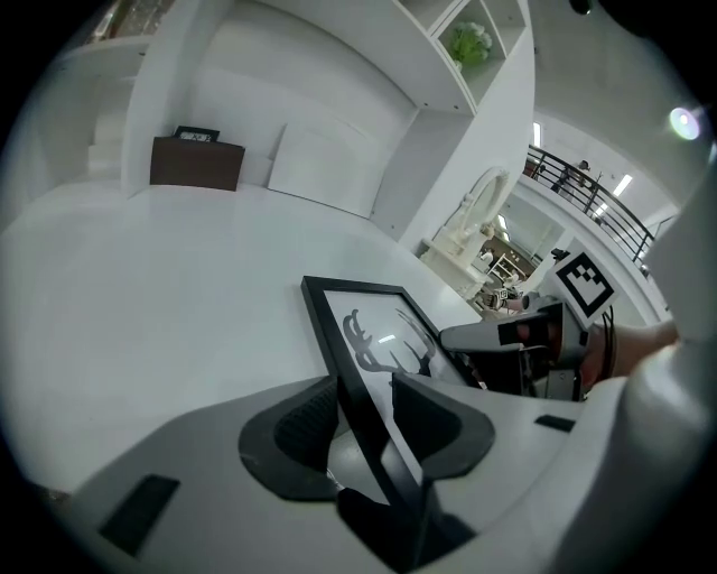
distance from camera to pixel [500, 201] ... 127.7 centimeters
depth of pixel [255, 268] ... 16.2 centimeters
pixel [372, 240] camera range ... 44.0 centimeters
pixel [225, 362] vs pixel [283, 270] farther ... pixel [283, 270]
